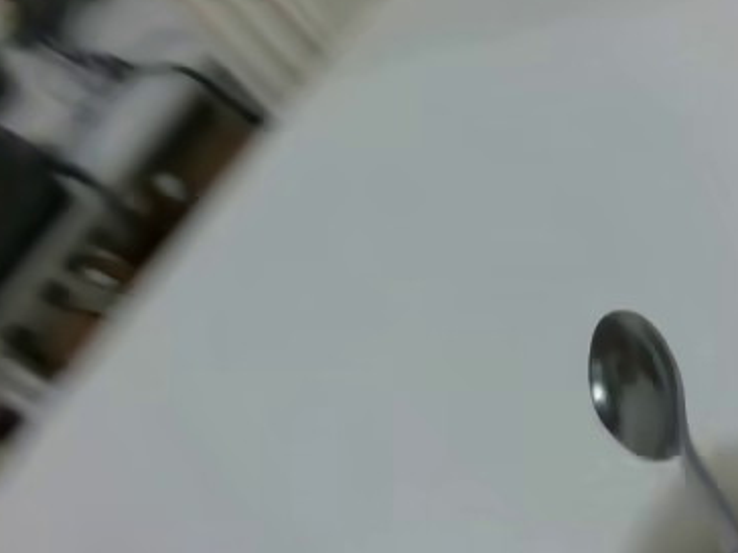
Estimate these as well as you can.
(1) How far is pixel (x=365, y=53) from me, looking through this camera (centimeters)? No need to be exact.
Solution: Approximately 79 cm.
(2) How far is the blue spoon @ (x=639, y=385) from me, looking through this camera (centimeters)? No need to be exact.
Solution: Approximately 21 cm.
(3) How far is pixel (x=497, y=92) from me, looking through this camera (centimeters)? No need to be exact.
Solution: Approximately 65 cm.
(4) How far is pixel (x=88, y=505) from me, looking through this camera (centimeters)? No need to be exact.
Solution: Approximately 70 cm.
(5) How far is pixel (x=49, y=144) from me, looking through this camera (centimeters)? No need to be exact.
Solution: Approximately 145 cm.
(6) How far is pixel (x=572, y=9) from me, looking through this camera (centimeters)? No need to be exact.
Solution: Approximately 65 cm.
